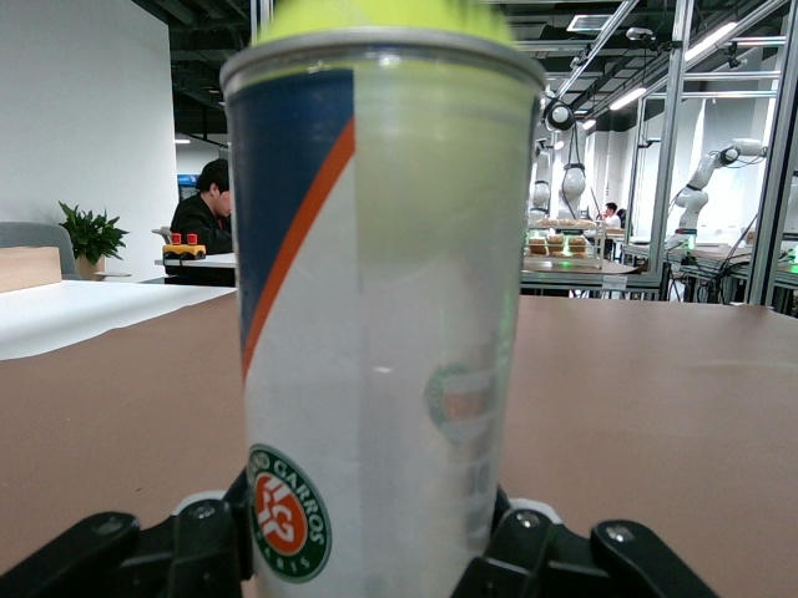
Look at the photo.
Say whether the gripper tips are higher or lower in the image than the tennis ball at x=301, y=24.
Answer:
lower
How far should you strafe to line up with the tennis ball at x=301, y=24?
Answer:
0.7 cm to the left
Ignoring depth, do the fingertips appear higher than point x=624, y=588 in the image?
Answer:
yes
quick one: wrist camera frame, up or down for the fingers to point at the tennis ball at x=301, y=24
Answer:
up
